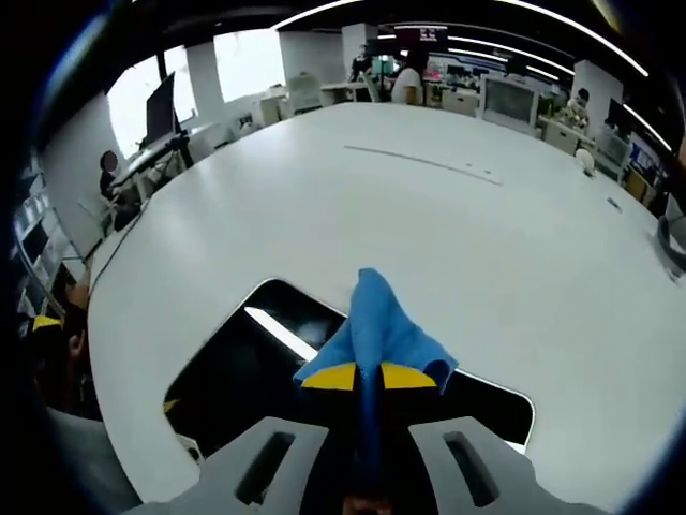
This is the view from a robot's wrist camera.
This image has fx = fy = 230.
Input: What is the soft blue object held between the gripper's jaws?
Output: It is a blue cloth.
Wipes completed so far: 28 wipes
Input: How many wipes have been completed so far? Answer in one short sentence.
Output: So far, 28 wipes have been completed.
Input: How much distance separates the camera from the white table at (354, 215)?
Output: I'd estimate 241 mm.
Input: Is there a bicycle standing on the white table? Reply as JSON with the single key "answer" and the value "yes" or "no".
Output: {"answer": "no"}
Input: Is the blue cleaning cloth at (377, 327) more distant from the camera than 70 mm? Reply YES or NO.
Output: YES.
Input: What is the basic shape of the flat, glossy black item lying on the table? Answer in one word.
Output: Rectangle
